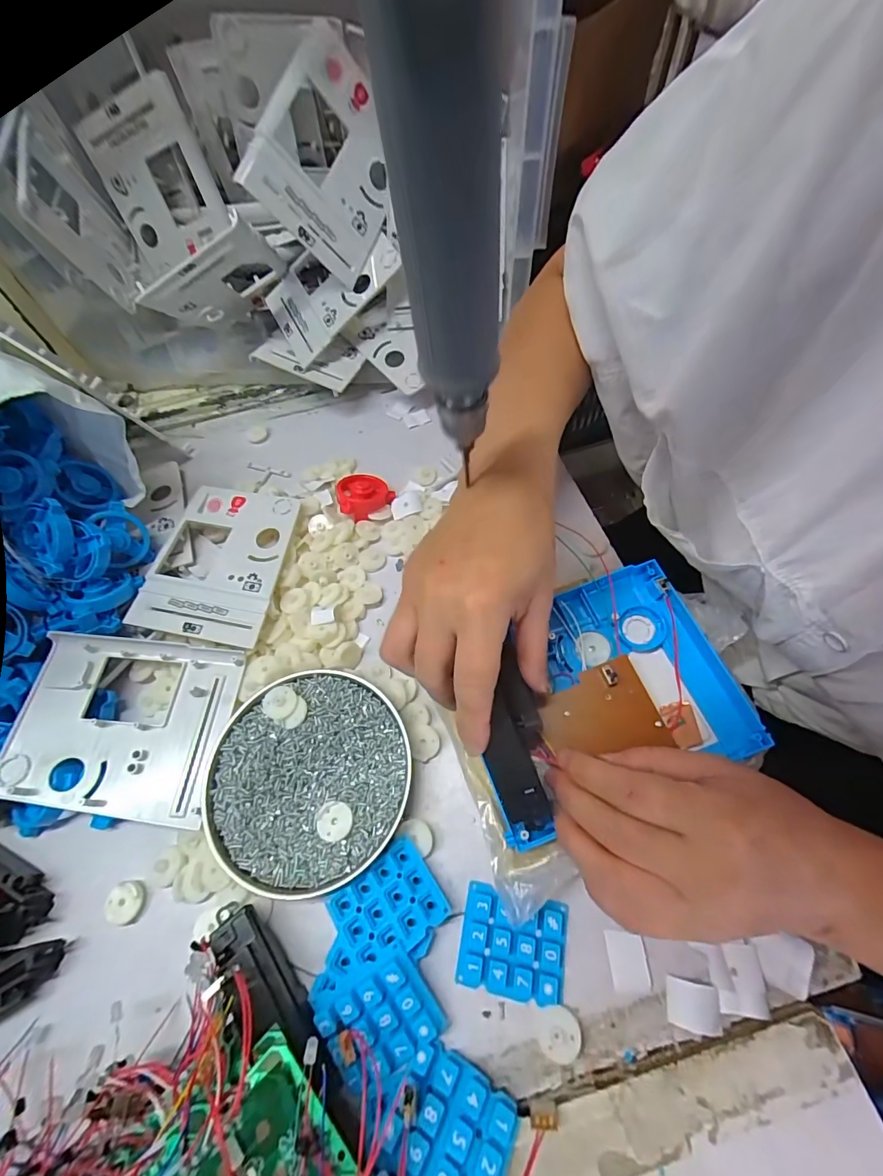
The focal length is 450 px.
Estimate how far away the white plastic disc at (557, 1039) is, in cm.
23.8
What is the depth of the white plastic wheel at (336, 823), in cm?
28.6
